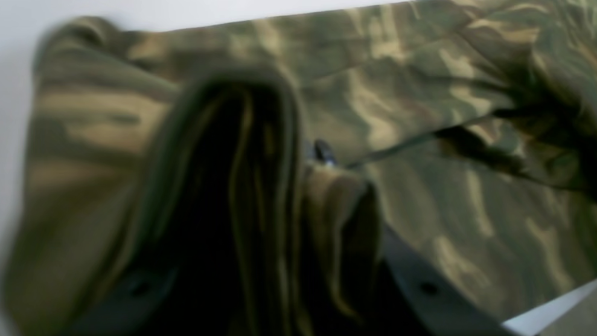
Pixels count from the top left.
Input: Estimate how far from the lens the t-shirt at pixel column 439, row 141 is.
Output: 0.23 m or so.
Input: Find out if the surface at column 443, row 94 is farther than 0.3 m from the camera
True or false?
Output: False
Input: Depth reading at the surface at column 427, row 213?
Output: 0.21 m or so.
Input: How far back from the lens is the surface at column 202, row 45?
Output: 0.20 m or so.
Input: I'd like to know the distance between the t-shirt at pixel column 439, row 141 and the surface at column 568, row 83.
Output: They're about 0.09 m apart.
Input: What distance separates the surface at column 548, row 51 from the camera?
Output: Close to 0.23 m.
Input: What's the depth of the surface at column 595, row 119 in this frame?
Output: The surface at column 595, row 119 sits about 0.23 m away.
